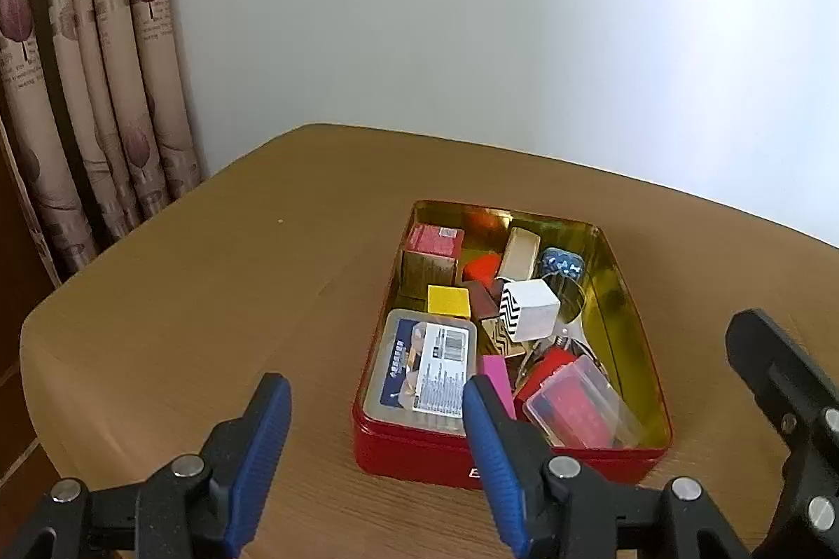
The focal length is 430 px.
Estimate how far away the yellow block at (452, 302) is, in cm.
31.7
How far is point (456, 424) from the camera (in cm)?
21.6
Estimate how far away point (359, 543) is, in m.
0.197
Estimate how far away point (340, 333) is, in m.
0.330
